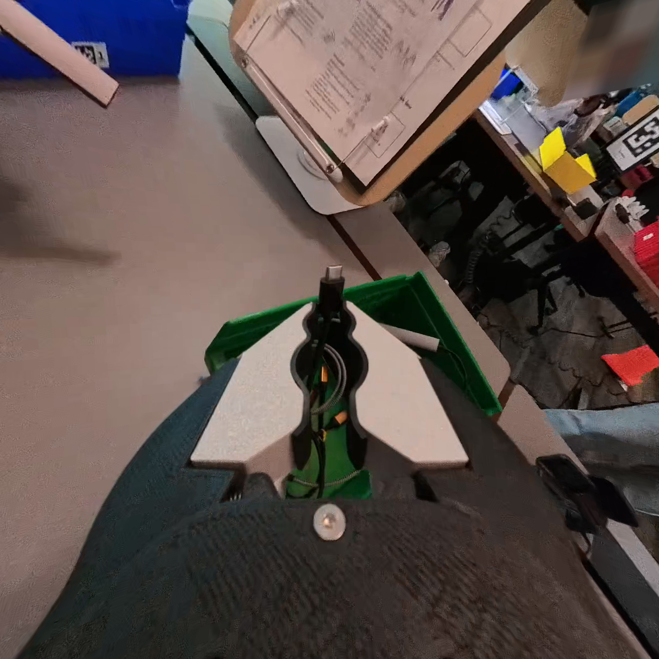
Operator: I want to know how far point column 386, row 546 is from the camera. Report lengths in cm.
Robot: It's roughly 4.7 cm from the lens.
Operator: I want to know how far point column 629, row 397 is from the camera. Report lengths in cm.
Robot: It's roughly 245.4 cm from the lens.
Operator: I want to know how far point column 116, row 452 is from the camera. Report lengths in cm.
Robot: It's roughly 25.0 cm from the lens.
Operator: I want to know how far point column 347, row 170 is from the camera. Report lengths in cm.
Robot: It's roughly 38.7 cm from the lens.
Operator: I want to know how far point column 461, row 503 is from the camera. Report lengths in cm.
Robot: It's roughly 5.6 cm from the lens.
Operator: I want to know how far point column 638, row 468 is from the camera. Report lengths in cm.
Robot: It's roughly 96.0 cm from the lens.
